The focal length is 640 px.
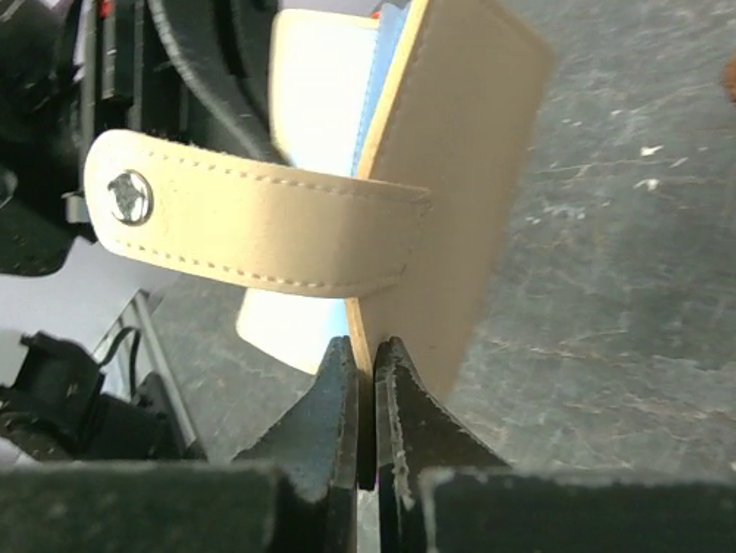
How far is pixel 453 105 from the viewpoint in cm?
13.0

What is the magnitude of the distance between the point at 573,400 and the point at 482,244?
18.9 centimetres

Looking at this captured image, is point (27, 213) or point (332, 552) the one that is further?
point (27, 213)

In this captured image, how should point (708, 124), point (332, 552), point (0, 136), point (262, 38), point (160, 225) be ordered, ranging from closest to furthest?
point (332, 552) → point (160, 225) → point (262, 38) → point (0, 136) → point (708, 124)

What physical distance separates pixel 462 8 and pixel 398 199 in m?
0.040

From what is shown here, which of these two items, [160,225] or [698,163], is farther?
[698,163]

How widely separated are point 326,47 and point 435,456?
13.0cm

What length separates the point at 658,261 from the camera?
0.316 meters

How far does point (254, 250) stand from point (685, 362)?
0.783ft

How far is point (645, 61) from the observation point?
39.6 cm

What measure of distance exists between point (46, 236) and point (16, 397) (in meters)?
0.209

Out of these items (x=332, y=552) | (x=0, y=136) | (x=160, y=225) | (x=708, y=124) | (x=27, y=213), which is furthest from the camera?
(x=708, y=124)

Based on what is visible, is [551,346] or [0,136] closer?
[0,136]

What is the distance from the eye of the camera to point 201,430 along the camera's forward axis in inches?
21.54

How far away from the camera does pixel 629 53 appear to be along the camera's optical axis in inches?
16.10

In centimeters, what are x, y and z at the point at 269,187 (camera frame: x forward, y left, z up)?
(10.6, 1.6, 1.5)

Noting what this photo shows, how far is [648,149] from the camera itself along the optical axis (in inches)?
14.05

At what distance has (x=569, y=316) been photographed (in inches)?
13.27

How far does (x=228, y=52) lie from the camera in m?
0.227

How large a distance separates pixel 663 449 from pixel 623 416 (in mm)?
24

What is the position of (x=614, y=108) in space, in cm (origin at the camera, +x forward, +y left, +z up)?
(39.4, -15.5, 10.5)

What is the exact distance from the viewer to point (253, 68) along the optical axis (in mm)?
224

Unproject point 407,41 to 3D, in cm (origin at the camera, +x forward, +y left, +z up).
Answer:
(11.8, -0.7, 4.4)
